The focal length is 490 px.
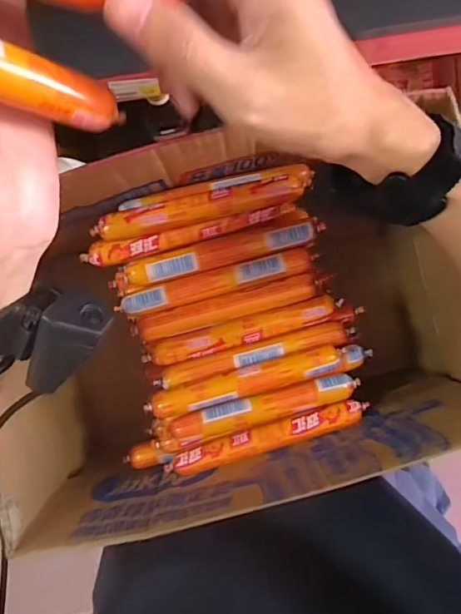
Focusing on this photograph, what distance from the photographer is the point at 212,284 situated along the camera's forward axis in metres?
0.39

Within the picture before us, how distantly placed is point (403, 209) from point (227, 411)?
0.662 ft

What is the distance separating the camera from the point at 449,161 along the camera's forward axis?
9.20 inches

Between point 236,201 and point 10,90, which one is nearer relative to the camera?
point 10,90

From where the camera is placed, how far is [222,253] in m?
0.39

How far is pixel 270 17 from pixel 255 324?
238 mm

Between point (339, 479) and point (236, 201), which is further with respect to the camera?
point (236, 201)

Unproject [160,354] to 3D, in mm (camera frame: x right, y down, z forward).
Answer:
(-55, 38, 386)

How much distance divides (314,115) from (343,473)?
0.24 m

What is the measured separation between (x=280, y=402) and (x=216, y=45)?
26.2cm

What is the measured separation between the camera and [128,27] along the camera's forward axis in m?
0.19

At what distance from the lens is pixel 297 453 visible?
1.234ft

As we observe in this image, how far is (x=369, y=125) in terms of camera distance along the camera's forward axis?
227 mm

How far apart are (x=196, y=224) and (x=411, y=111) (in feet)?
0.62

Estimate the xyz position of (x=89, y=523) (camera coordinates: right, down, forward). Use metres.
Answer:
(-0.102, 0.157, 0.354)

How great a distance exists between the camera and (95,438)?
0.52m

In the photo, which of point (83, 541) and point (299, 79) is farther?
point (83, 541)

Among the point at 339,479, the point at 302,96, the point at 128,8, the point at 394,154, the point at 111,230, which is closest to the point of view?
the point at 128,8

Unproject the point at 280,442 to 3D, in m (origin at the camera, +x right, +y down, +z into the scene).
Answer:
(0.039, 0.106, 0.383)

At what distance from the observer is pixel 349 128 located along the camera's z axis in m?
0.22

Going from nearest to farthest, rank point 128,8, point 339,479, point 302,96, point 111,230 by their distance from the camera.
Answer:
point 128,8 < point 302,96 < point 339,479 < point 111,230

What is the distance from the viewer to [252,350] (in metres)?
0.39

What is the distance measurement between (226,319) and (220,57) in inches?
8.87
